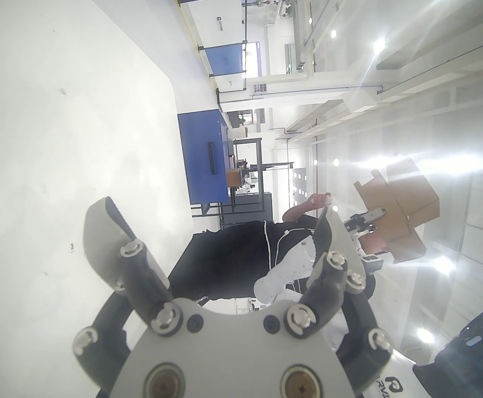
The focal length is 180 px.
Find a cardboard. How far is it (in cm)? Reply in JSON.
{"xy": [408, 198], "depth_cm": 39.9}
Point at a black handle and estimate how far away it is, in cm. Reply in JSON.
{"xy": [210, 144], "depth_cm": 76.4}
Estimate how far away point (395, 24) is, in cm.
334.1
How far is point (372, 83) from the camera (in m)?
4.70
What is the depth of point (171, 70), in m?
2.51
